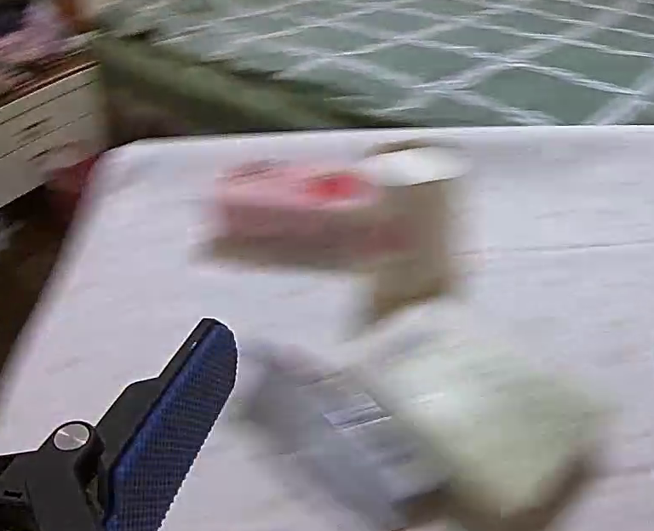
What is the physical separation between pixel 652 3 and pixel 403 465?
221.3 cm

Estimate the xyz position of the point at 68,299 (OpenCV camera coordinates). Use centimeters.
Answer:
(-19.5, 3.2, 35.9)

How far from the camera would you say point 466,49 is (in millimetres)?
1236

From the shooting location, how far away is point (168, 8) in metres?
1.74

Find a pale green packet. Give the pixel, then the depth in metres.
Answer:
(514, 438), 0.212 metres

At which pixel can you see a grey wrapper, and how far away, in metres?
(343, 421), 0.245 metres

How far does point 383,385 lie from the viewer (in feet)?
0.81

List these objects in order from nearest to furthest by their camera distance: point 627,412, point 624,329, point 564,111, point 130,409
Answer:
point 130,409 → point 627,412 → point 624,329 → point 564,111

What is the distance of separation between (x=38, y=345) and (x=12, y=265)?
64.75 inches

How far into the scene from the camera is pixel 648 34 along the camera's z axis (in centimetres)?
129.0

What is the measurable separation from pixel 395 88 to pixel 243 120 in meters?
0.39

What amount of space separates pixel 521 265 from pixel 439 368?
5.13 inches

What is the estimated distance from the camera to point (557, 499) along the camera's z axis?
21.5 cm

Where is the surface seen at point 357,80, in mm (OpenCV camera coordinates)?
(58, -400, 1089)

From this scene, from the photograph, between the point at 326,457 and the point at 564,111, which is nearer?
the point at 326,457

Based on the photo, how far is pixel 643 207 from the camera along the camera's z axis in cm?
36.5

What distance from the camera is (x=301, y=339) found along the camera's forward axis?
12.41 inches

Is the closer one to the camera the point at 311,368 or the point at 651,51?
the point at 311,368

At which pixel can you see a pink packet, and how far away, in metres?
(291, 210), 0.363 metres

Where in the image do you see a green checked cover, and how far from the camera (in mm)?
(428, 39), 1316 mm

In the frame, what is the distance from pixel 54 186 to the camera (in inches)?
65.81
